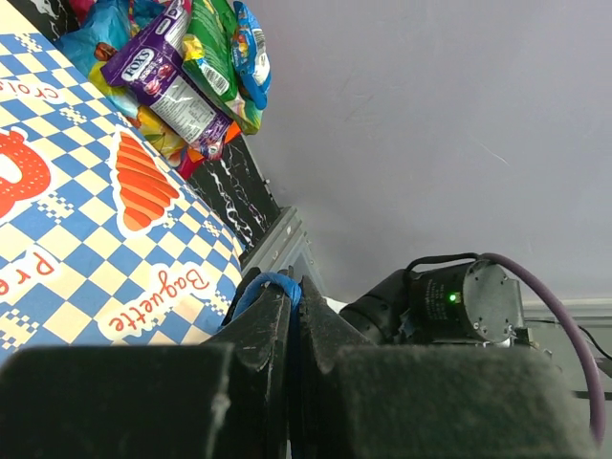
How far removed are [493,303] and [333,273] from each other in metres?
0.62

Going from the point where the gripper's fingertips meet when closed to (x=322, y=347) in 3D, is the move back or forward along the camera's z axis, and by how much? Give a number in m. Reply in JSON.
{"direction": "back", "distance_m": 0.074}

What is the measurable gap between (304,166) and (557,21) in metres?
0.43

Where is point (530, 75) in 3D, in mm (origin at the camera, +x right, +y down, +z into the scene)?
(313, -212, 500)

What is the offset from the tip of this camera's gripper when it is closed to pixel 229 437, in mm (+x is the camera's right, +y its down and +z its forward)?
(-5, 3, -110)

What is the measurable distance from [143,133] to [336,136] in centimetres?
34.2

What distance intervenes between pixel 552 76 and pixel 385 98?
0.728 ft

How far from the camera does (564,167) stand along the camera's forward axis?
55.5cm

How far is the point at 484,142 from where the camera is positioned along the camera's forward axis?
0.57 m

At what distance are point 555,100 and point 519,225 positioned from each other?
21.2 centimetres

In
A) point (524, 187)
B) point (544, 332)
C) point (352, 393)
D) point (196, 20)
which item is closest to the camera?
point (352, 393)

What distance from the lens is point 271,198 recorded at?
748 millimetres

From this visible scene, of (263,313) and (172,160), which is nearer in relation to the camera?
(263,313)

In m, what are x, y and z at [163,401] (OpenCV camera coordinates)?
(-0.011, 0.014, 0.031)

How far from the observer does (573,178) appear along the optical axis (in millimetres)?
559

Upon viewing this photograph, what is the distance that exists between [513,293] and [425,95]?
0.40m

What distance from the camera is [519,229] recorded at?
64.0 centimetres

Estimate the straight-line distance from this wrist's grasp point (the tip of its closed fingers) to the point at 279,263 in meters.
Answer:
0.57

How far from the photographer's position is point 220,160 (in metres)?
0.61

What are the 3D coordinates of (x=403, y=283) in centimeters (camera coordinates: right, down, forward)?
(8.8, 4.3, 31.8)

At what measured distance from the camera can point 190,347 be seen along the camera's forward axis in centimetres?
3.4

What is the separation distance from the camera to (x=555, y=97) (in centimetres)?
50.5

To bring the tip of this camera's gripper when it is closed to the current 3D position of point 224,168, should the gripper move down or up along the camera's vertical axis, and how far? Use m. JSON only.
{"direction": "up", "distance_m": 0.122}

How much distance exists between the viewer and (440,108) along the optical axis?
0.57 m

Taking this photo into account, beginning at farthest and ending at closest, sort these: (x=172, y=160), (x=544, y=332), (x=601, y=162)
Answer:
1. (x=544, y=332)
2. (x=601, y=162)
3. (x=172, y=160)

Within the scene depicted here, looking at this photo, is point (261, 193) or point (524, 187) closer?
point (524, 187)

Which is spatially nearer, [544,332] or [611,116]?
[611,116]
